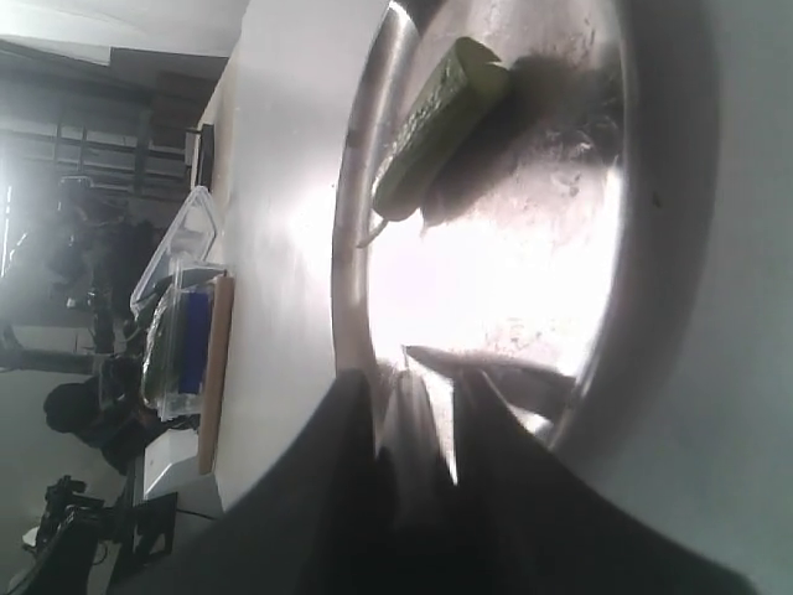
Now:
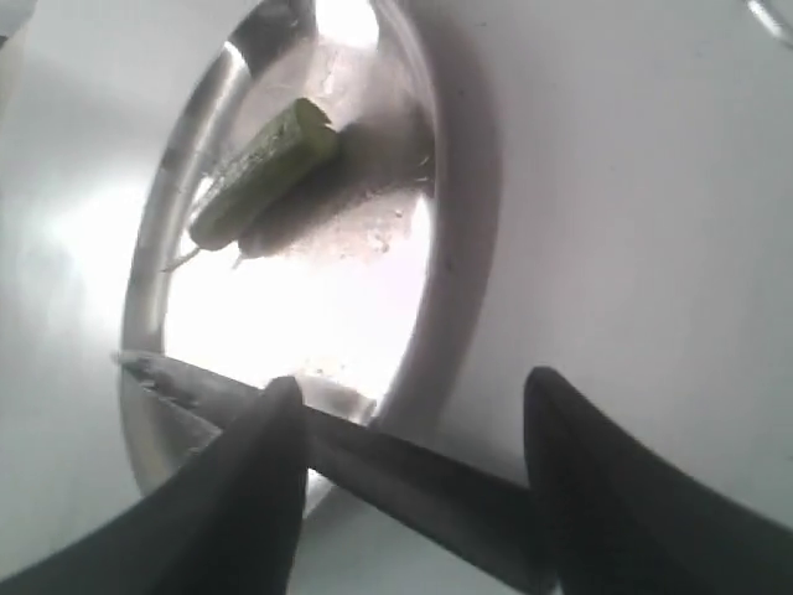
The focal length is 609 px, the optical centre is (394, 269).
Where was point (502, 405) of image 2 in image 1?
[743, 376]
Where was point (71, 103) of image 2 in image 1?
[279, 102]
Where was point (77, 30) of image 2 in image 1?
[277, 33]
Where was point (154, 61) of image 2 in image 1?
[338, 43]
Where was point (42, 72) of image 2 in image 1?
[256, 79]
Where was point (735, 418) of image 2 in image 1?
out of view
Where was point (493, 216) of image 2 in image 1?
[711, 129]
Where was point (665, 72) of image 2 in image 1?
out of view
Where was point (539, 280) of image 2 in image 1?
[786, 205]
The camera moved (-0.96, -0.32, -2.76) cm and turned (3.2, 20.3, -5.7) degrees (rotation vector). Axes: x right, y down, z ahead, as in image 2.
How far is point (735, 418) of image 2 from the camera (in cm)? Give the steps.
In image 1: out of view, so can't triangulate
Depth: about 14.4 cm
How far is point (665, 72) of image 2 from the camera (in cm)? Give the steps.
In image 1: out of view, so can't triangulate
Depth: about 17.7 cm
